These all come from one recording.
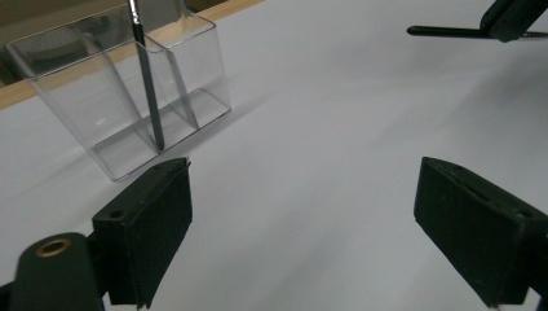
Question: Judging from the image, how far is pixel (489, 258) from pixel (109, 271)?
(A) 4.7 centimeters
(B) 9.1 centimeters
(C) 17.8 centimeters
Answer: B

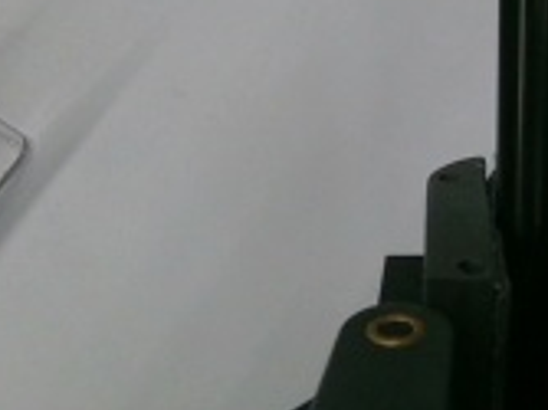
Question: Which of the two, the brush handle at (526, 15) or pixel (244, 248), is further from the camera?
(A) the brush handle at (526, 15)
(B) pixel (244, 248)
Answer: B

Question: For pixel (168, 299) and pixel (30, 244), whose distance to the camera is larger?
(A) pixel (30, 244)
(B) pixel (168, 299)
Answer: A

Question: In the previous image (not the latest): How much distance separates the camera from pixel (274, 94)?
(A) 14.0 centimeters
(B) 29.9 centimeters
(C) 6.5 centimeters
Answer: B

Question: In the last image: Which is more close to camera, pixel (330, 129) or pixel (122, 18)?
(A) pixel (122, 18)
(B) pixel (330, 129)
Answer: B

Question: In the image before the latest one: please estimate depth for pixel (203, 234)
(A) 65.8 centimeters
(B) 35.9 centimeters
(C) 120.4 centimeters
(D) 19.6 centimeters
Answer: D

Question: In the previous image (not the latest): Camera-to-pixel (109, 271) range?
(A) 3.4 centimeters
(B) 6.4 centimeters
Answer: B

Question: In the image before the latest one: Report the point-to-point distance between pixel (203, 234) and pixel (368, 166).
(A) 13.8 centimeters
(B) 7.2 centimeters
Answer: A

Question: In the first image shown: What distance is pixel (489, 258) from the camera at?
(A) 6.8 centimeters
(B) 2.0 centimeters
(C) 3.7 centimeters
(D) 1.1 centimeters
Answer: A

